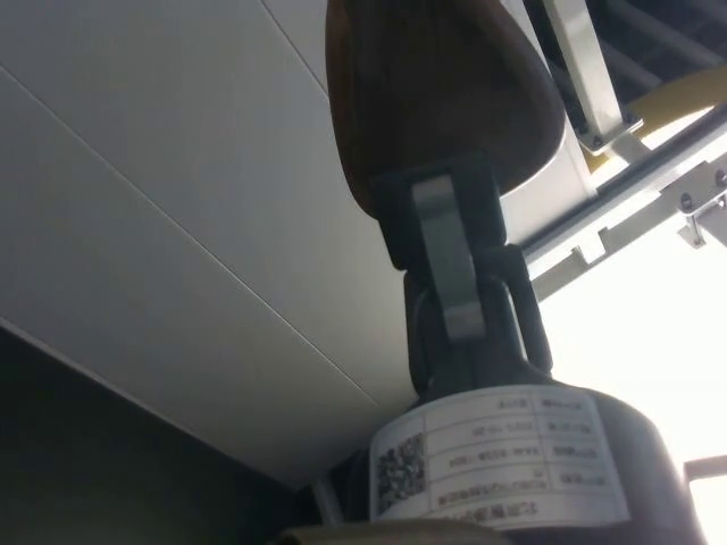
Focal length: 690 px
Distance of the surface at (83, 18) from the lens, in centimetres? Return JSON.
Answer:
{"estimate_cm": 110.4}
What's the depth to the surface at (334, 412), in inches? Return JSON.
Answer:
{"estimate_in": 79.8}
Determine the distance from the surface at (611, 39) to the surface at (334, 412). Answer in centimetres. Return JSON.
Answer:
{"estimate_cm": 179.0}
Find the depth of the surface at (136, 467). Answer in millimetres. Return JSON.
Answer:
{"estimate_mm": 1649}
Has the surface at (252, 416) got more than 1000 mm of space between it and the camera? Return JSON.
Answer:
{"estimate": true}
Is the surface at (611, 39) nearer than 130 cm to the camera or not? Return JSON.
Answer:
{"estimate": false}
